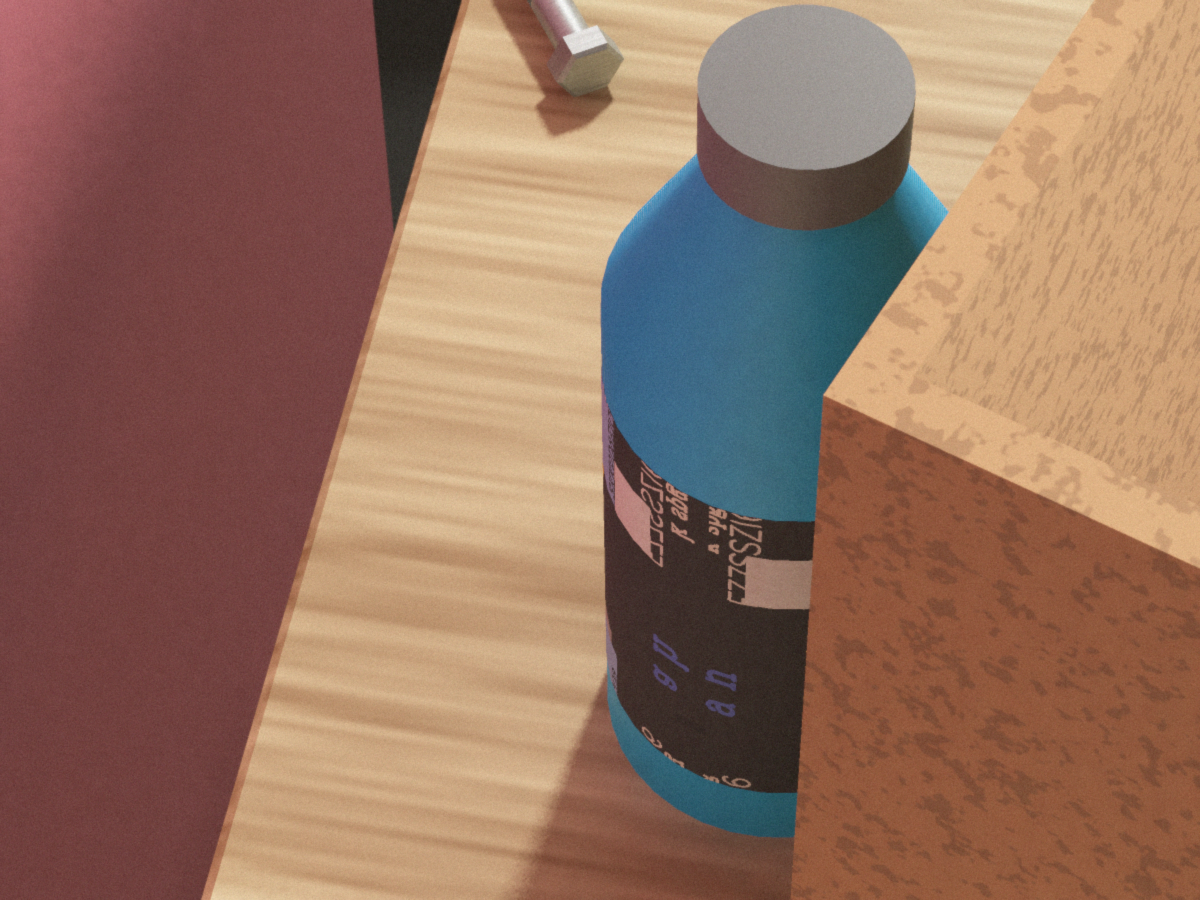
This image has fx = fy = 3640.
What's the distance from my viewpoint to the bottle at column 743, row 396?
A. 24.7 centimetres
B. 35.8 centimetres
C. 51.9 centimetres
C
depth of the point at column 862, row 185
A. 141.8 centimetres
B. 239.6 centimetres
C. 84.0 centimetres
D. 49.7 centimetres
D
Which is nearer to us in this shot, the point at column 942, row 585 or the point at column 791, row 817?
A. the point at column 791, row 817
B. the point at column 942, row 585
B
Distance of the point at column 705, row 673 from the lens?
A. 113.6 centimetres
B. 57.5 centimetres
B
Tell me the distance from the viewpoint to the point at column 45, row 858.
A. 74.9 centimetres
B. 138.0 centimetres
A
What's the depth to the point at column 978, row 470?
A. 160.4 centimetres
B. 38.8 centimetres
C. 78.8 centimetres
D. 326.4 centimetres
B
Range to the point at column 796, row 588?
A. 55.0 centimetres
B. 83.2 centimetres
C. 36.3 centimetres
A
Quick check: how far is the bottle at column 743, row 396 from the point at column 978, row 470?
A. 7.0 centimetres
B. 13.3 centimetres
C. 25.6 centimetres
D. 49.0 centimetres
B
